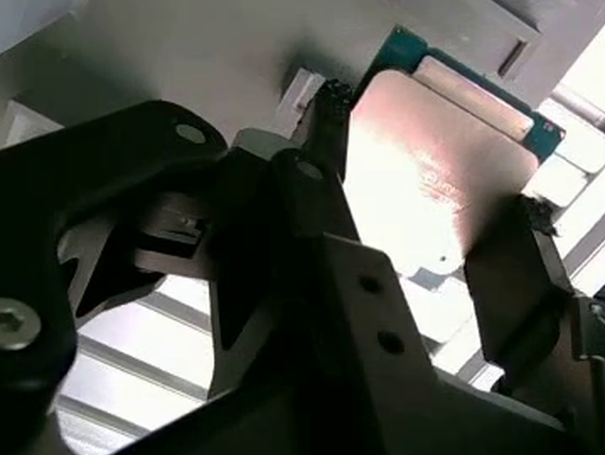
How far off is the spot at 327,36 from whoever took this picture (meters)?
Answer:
approx. 0.211 meters
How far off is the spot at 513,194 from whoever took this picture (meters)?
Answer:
approx. 0.144 meters
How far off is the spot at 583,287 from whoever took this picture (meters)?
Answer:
approx. 0.260 meters
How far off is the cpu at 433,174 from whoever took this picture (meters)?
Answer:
approx. 0.143 meters
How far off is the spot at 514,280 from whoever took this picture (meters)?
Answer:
approx. 0.133 meters
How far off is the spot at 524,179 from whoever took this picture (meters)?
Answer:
approx. 0.141 meters
